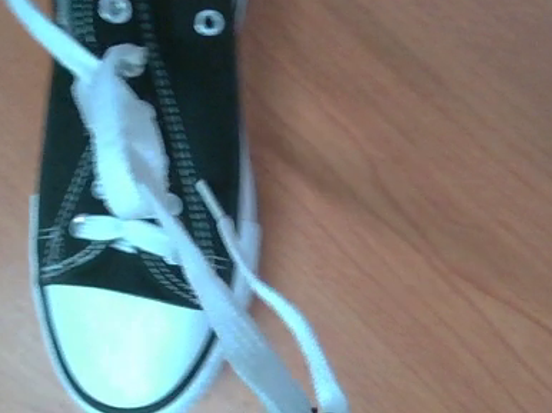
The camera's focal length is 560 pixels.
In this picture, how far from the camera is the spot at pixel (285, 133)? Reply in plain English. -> Looks like 23.4 cm.
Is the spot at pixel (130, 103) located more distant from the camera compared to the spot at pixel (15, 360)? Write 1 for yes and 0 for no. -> 0
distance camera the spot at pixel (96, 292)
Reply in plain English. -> It's roughly 20.6 cm from the lens.
